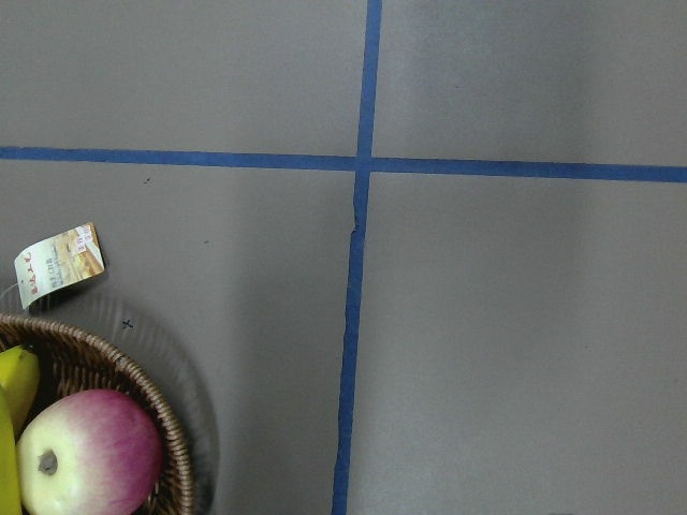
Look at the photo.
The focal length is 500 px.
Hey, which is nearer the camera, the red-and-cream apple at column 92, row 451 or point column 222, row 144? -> red-and-cream apple at column 92, row 451
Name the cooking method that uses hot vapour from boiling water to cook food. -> Steaming
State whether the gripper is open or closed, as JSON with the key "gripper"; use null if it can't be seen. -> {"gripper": null}
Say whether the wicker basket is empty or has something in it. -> It has fruit in it.
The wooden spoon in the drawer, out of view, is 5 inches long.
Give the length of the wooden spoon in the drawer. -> The wooden spoon in the drawer is 5 inches long.
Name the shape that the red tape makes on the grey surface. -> The tape is blue; it makes a cross.
